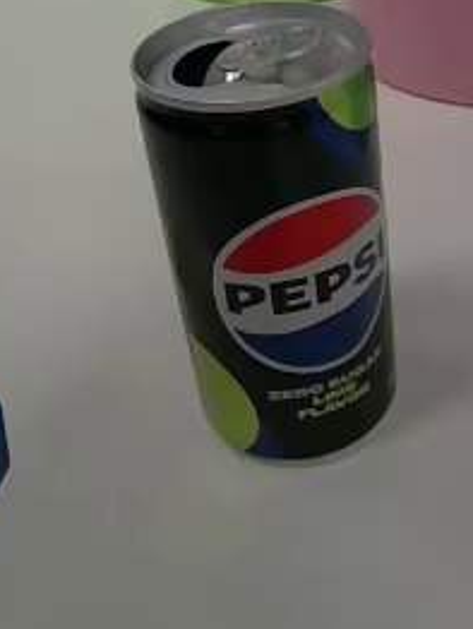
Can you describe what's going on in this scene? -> An opened black Pepsi can labelled zero sugar lime flavor stands upright on a plain whitish-grey surface. Part of a pink object shows at the top right, with a bit of something bright green along the top edge. A sliver of something dark blue peeks in at the left edge.
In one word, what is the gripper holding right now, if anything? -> Nothing
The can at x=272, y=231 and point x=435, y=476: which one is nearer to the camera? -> The can at x=272, y=231 is in front.
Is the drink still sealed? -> No, it's been opened.
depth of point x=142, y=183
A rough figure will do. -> 359 mm, roughly.
